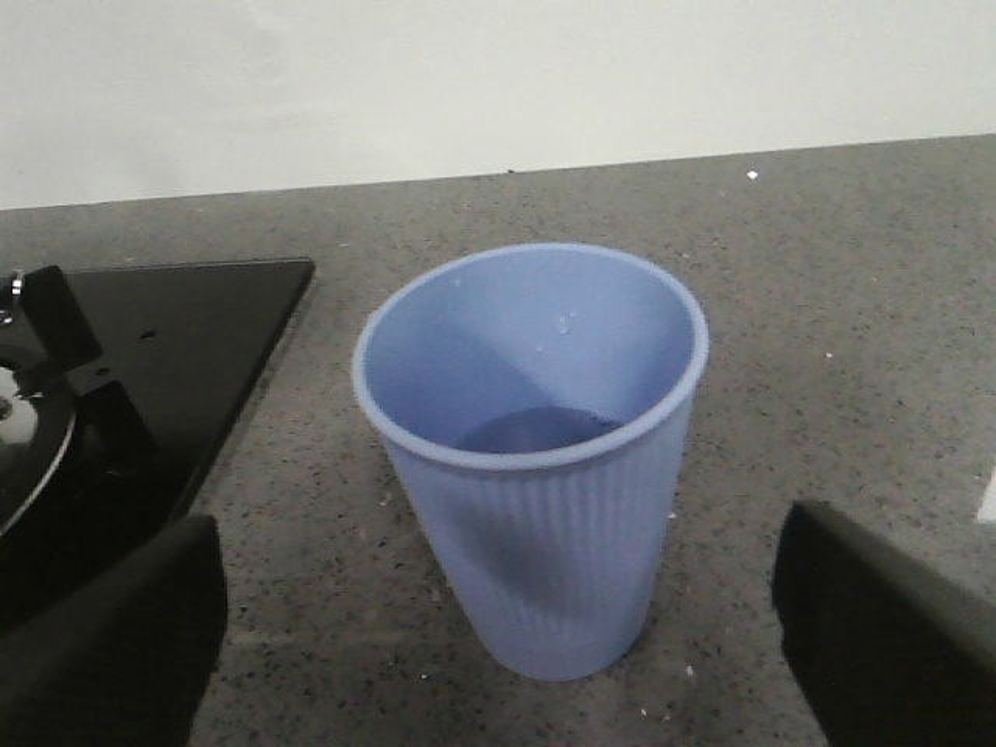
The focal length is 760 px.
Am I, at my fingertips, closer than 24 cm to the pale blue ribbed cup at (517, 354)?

Yes.

